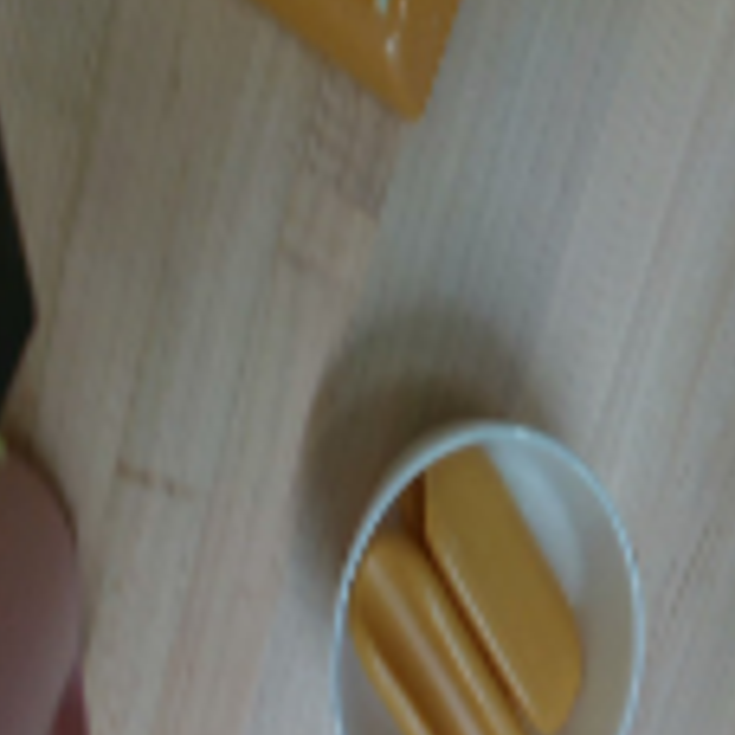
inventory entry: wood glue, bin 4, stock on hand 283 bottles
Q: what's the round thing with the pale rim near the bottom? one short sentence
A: it's a white bowl or cup with some things inside it.
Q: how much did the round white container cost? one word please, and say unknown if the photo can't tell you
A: unknown
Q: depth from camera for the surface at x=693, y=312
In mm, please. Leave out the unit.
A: 301
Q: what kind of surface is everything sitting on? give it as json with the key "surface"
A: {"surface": "light wood"}
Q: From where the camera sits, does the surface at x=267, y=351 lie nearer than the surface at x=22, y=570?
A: No.
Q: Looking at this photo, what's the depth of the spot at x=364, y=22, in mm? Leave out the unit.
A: 250
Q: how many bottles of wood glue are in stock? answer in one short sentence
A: there are 283 bottles of wood glue in stock.
